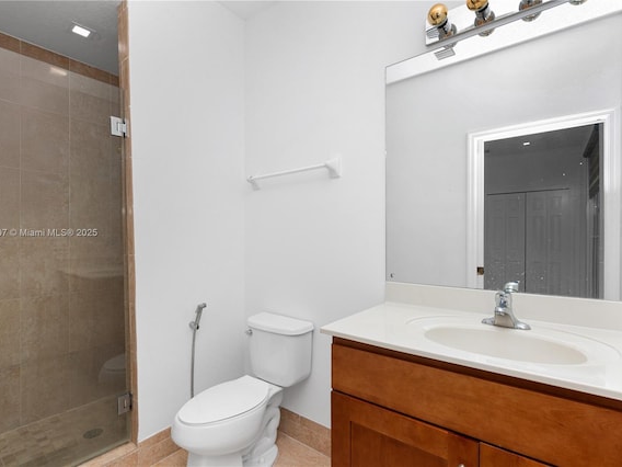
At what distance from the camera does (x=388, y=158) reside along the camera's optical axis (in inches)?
61.4

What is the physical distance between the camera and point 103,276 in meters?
1.66

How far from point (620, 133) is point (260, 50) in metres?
1.82

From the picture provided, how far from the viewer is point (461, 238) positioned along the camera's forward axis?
140cm

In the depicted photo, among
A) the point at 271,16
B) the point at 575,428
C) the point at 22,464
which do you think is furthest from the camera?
the point at 271,16

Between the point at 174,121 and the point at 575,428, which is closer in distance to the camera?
the point at 575,428

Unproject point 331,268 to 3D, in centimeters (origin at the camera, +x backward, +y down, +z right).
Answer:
(-175, 18, 10)

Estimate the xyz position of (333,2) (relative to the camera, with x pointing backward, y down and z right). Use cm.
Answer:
(-172, -117, 11)

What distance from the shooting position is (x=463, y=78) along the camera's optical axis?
1.39 m

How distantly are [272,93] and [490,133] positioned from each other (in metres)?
1.23

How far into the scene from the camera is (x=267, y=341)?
178 centimetres

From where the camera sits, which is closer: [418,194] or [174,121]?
[418,194]

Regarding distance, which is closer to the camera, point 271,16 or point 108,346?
point 108,346

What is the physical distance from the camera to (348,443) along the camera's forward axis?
109 cm

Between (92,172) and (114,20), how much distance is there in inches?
30.7

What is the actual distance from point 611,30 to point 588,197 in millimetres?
551

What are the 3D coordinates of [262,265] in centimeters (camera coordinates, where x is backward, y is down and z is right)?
(-207, 20, -30)

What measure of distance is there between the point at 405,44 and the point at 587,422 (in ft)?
4.84

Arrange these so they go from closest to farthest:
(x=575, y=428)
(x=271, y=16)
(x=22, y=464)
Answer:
(x=575, y=428) → (x=22, y=464) → (x=271, y=16)

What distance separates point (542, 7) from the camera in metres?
1.20

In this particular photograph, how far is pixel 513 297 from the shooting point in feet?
4.14

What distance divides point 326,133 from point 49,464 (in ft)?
6.54

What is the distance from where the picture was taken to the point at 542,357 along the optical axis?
107cm
